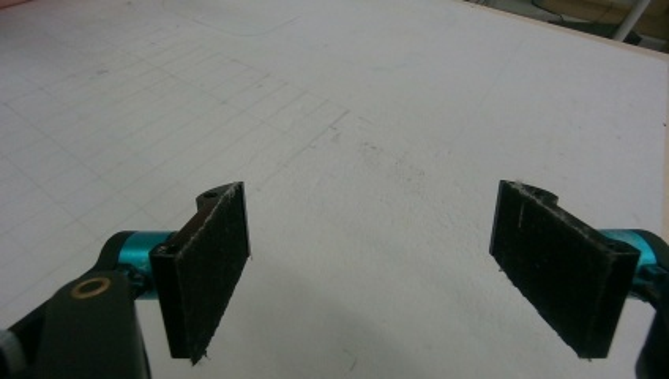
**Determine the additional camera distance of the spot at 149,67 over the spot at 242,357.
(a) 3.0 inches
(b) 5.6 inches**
(b)

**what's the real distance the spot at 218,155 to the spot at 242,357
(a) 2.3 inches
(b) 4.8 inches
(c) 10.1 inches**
(b)

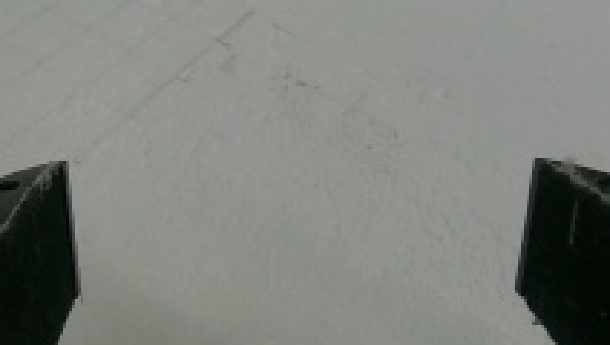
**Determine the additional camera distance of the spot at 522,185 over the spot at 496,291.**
1.1 inches

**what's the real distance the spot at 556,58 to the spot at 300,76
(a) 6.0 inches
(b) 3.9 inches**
(b)

